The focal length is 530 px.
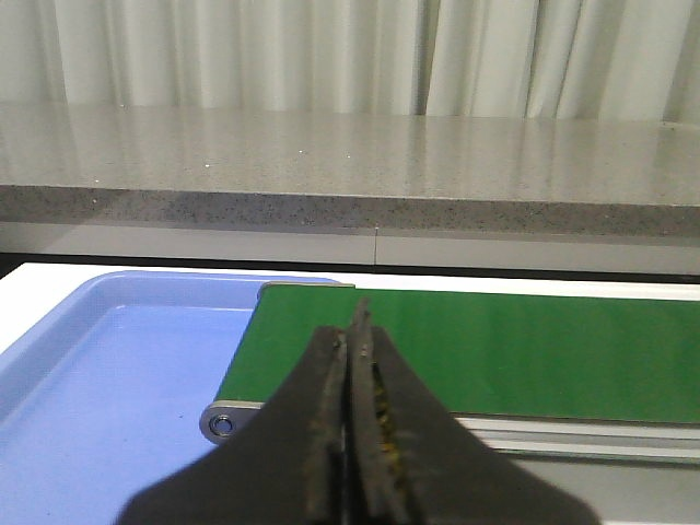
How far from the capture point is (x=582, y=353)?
36.3cm

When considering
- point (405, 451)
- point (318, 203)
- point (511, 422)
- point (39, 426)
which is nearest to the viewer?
point (405, 451)

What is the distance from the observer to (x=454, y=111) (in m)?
1.176

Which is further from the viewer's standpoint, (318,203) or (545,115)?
(545,115)

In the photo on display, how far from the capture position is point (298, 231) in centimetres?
61.8

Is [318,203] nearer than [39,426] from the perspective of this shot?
No

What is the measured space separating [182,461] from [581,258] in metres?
0.485

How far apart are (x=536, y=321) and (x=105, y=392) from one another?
33.3 centimetres

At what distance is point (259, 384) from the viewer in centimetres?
32.2

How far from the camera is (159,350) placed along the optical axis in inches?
18.49

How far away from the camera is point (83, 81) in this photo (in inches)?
43.36

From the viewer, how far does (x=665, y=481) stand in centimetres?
31.4

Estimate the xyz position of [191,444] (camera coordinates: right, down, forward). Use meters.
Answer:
(-0.108, 0.140, 0.367)

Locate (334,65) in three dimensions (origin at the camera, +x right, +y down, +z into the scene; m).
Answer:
(-0.035, -0.363, 1.128)

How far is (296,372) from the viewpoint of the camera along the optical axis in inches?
3.73

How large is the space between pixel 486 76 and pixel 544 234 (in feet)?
2.063

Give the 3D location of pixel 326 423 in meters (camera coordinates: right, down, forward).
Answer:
(-0.004, 0.027, 0.077)

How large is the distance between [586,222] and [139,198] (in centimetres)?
50.0

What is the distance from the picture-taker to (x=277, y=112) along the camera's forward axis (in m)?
1.123

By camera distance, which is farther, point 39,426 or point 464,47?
point 464,47

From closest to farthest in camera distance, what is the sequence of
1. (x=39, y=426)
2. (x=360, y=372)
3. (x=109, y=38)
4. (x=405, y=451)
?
1. (x=405, y=451)
2. (x=360, y=372)
3. (x=39, y=426)
4. (x=109, y=38)

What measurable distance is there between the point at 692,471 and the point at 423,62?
0.988 metres

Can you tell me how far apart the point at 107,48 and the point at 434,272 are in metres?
0.859
